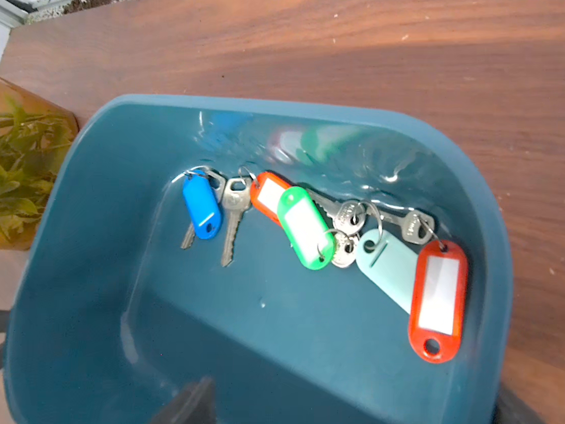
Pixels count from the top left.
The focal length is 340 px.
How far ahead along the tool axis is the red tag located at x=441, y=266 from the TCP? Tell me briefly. Around 0.057 meters to go.
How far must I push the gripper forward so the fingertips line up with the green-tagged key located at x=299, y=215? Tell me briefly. The green-tagged key located at x=299, y=215: 0.099 meters.
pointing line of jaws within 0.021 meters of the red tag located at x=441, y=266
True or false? false
